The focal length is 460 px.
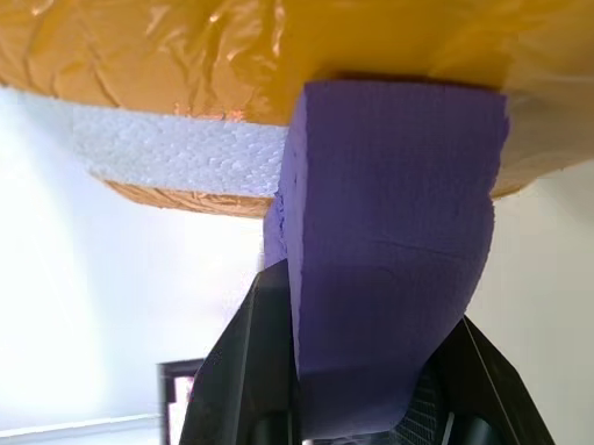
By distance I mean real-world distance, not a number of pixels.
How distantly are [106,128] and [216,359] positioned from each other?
1.60 inches

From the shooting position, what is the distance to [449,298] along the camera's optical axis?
6.1 cm

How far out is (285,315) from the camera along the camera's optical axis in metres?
0.07

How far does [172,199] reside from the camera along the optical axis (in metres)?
0.10

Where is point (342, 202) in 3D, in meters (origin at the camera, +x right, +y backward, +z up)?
(0.006, -0.057, 0.002)

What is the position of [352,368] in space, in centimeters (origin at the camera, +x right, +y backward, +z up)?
(0.8, -6.5, -2.1)

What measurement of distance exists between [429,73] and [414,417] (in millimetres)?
50

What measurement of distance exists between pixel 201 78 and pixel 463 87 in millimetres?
33

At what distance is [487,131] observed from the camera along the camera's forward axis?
0.184 feet

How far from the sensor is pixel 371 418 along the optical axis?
7.3 cm

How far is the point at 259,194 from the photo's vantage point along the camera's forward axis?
94 millimetres

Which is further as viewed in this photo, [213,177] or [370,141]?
[213,177]

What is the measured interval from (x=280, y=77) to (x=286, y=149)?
12 mm

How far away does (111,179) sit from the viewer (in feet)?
0.30

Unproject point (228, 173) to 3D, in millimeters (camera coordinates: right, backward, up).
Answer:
(-12, -84, 9)

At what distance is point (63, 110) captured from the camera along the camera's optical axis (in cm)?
7.1

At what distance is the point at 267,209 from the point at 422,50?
0.183 ft

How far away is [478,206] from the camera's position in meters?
0.06

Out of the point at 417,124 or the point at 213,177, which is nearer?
the point at 417,124
